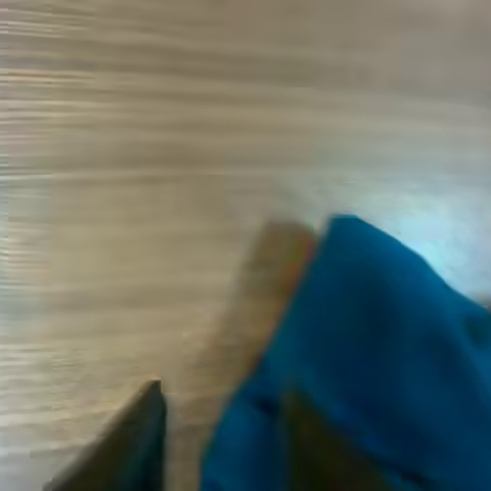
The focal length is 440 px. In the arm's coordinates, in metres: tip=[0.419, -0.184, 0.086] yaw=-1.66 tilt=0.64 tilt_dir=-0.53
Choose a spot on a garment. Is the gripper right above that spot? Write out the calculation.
Garment: at (445, 368)
Going straight down, the gripper lands at: (154, 349)
Error right in the image: about 0.131 m
Error up in the image: about -0.010 m
Image right, in the arm's axes = (cos(yaw), sin(yaw)) = (cos(-1.66), sin(-1.66)) = (-0.089, -0.996)
Image up, in the arm's axes = (-sin(yaw), cos(yaw)) = (0.996, -0.089)
Move = error right * image right + error up * image up = 0.131 * (-0.089, -0.996) + (-0.010) * (0.996, -0.089) = (-0.022, -0.130) m
Goal = tip + move = (0.419, -0.184) + (-0.022, -0.130) = (0.397, -0.314) m
Distance to move = sqrt((-0.022)^2 + (-0.130)^2) = 0.132 m
Lined up (within 0.02 m)? 0.132 >= 0.02, so no
